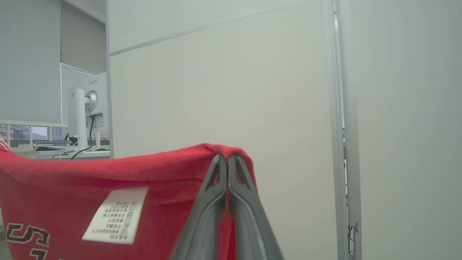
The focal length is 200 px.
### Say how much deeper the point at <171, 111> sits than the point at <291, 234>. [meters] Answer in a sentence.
From the camera, the point at <171, 111> is more distant than the point at <291, 234> by 0.199 m.

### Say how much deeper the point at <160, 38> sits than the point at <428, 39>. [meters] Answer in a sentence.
From the camera, the point at <160, 38> is more distant than the point at <428, 39> by 0.325 m.

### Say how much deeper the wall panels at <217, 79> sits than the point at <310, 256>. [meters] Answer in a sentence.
From the camera, the wall panels at <217, 79> are more distant than the point at <310, 256> by 0.140 m.

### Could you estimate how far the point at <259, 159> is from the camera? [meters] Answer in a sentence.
Looking through the camera, the point at <259, 159> is about 0.736 m away.

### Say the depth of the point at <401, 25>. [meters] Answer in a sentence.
From the viewpoint of this photo, the point at <401, 25> is 0.577 m away.

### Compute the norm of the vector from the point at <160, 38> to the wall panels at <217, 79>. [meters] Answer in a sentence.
The point at <160, 38> and the wall panels at <217, 79> sit about 0.328 m from each other.

